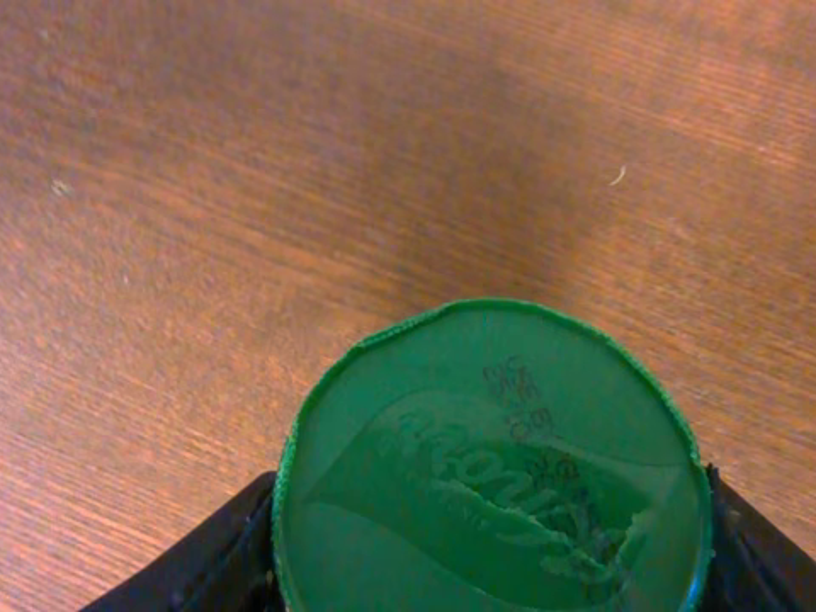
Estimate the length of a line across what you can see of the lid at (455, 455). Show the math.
Real size ~ 5.7 cm
Edges: (284, 456), (697, 454)
Size in the image = sqrt((697 - 284)**2 + (456 - 454)**2) = 413 px
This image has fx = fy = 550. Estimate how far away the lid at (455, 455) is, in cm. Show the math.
Distance from the camera = focal length * real size / size in the image = 550 * 5.7 / 413 = 7.6 cm
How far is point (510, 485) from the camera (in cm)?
7.4
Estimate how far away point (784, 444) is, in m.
0.19
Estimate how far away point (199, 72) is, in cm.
21.1
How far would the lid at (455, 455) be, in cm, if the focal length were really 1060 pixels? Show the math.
Distance from the camera = focal length * real size / size in the image = 1060 * 5.7 / 413 = 14.6 cm
